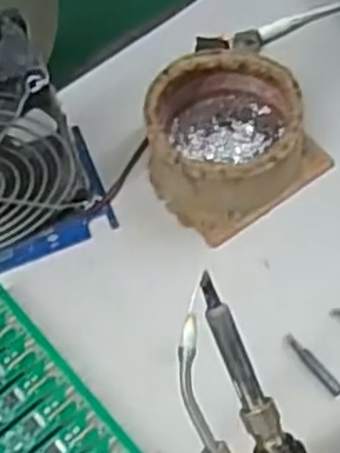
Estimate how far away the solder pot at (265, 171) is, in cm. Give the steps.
Edges: (151, 184), (298, 83)
Physical size ≈ 9.8 cm
Size in the image = sqrt((298 - 151)^2 + (184 - 83)^2) = 178 px
Focal length ≈ 790 px
Distance from the camera = focal length * physical size / size in the image = 790 * 9.8 / 178 = 43.5 cm
